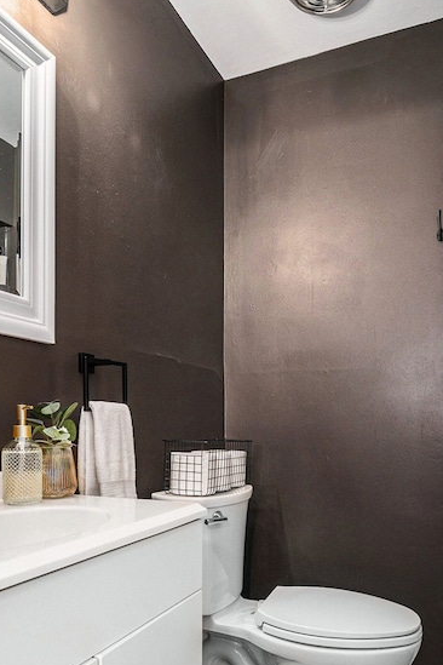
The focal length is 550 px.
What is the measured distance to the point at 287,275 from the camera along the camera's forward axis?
224 cm

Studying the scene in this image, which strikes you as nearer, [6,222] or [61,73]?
[6,222]

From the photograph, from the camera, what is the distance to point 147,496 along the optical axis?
1.71m

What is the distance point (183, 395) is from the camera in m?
1.98

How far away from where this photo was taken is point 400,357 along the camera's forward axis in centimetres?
198

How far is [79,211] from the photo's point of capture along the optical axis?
1.57 meters

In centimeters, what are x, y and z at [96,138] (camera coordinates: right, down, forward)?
(-35, -52, 167)

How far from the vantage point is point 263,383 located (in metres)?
2.21

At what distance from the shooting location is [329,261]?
2174 millimetres

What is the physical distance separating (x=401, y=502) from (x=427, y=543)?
167 millimetres

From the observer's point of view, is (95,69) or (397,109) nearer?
(95,69)

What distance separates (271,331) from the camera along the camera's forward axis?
88.0 inches

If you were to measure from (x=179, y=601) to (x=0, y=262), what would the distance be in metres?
0.83

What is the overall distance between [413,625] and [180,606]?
72 cm

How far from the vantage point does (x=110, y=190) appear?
5.62ft

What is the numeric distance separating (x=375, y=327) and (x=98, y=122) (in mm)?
1128

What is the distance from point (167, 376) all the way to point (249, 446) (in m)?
0.51

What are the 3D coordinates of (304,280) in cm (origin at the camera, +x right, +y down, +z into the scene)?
(33, -19, 221)

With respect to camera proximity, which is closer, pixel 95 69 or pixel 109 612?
pixel 109 612

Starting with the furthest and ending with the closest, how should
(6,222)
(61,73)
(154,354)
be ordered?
(154,354), (61,73), (6,222)

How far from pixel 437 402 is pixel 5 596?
1.64 metres

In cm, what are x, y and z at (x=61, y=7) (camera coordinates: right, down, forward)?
(-40, -80, 157)

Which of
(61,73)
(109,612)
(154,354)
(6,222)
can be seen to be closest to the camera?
(109,612)
